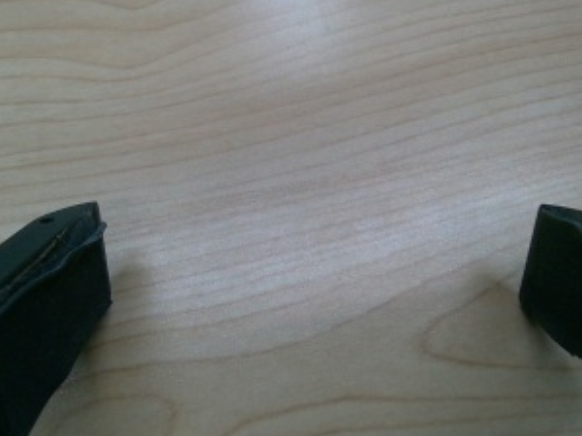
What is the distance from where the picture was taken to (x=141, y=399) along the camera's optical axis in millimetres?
88

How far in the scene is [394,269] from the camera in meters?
0.101

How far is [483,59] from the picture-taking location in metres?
0.127

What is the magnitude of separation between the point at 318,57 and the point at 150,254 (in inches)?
2.91

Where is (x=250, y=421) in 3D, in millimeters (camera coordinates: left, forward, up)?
(9, 87, -42)

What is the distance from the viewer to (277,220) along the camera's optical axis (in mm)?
104

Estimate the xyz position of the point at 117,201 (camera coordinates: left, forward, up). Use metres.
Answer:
(0.044, 0.104, 0.004)

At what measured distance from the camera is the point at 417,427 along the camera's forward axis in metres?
0.088

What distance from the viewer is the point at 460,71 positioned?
125mm

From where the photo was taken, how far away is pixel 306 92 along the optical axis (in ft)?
0.392

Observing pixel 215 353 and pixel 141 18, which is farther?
pixel 141 18

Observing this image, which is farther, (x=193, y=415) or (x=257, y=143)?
(x=257, y=143)

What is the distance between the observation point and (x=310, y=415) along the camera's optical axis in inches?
3.48

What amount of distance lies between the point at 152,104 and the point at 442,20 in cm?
9.2

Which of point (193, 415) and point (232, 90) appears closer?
point (193, 415)

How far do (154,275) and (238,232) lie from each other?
0.022 meters

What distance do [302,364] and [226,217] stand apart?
3.9cm

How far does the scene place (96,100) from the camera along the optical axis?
0.380 feet

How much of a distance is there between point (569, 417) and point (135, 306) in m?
0.096

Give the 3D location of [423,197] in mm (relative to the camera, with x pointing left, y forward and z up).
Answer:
(-33, 109, 5)
